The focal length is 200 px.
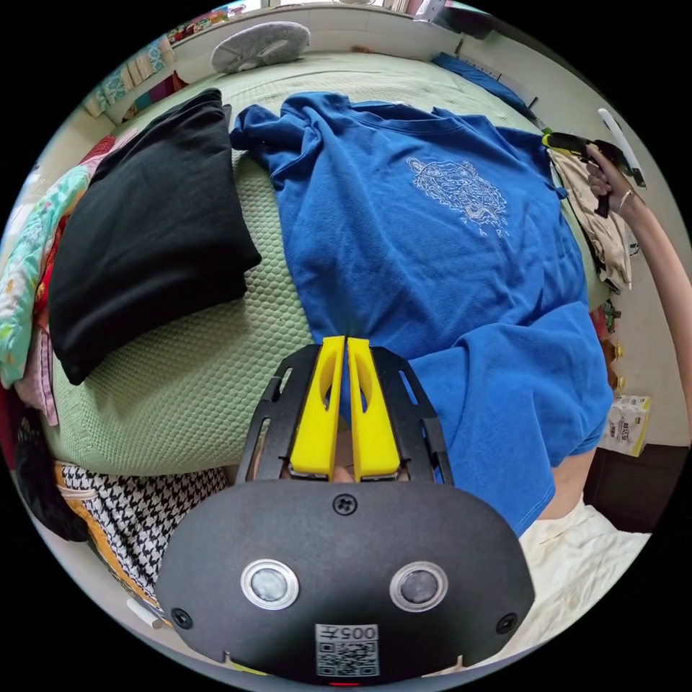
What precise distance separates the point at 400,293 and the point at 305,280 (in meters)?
0.072

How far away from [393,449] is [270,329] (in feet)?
0.409

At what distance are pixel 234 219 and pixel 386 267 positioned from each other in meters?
0.112

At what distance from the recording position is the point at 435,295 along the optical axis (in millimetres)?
147

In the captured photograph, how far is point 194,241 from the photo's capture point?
0.310ft

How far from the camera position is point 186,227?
0.092 metres

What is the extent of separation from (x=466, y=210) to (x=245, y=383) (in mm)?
256

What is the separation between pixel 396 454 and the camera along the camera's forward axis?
0.066m

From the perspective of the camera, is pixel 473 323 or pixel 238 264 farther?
pixel 473 323

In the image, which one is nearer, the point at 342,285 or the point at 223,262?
the point at 223,262

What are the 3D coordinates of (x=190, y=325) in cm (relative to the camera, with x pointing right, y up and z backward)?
(-13.4, 2.0, -13.7)

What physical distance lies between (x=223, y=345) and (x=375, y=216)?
0.517 feet

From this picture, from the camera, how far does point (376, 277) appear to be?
14.2cm

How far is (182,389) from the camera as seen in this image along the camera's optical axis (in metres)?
0.134

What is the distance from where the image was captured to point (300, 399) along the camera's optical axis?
8.2cm

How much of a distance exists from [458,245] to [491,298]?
0.054m

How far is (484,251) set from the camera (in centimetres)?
14.7

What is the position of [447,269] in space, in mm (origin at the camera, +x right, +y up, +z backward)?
(80, 65, -147)

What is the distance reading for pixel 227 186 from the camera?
0.331ft

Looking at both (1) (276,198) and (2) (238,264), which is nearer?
(2) (238,264)

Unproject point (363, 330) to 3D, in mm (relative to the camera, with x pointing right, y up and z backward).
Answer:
(10, 14, -150)
